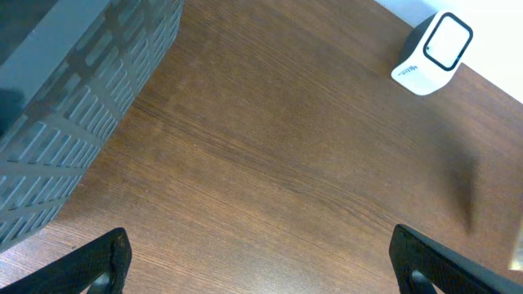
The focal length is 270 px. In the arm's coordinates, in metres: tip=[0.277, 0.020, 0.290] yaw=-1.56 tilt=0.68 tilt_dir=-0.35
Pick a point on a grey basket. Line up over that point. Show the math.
Grey basket: pixel (82, 52)
Where the gripper would land: (202, 205)
Offset right in the image ≈ -0.091 m
Offset up in the image ≈ 0.099 m
Image right, in the arm's axes = (cos(yaw), sin(yaw)) = (cos(-1.56), sin(-1.56)) = (0.011, -1.000)
Image up, in the arm's axes = (-sin(yaw), cos(yaw)) = (1.000, 0.011)
Move = offset right · image right + offset up · image up = -0.091 · (0.011, -1.000) + 0.099 · (1.000, 0.011) = (0.098, 0.092) m
New position = tip + move = (0.277, 0.020) + (0.098, 0.092) = (0.375, 0.112) m
Length of the move = √(0.098² + 0.092²) = 0.134 m
Already lined up (within 0.02 m)? 0.134 ≥ 0.02, so no
